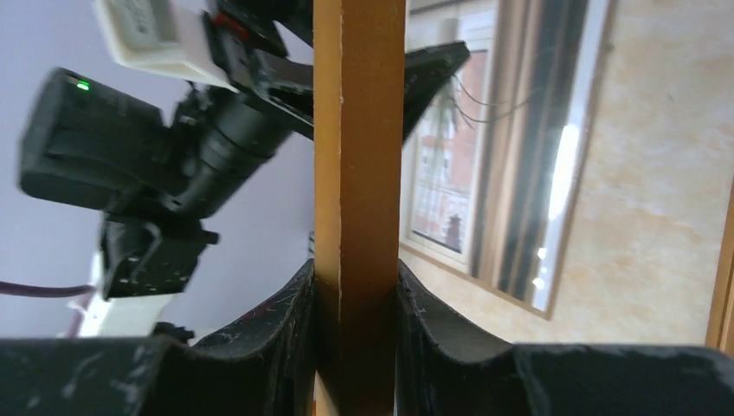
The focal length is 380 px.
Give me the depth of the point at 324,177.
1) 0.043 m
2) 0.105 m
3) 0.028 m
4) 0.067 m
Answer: 2
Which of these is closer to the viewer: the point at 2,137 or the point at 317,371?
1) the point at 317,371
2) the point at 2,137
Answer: 1
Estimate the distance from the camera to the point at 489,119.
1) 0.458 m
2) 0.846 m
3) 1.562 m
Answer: 1
